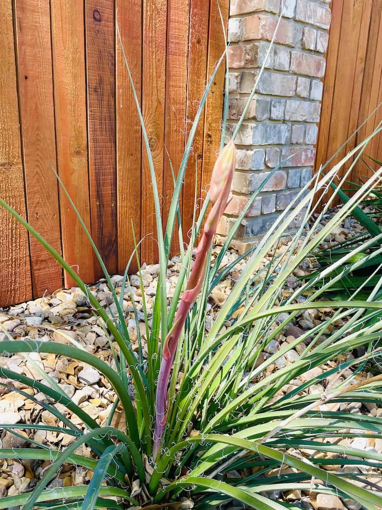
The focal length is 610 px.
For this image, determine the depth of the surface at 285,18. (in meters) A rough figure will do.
1.81 m.
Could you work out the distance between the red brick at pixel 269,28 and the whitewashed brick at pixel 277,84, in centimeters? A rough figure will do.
17 cm.
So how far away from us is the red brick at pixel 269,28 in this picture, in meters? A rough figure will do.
1.76 m.
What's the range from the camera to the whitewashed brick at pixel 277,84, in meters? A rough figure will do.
1.85 m.
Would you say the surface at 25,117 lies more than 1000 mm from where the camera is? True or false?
True.
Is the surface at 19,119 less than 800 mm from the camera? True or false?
False.
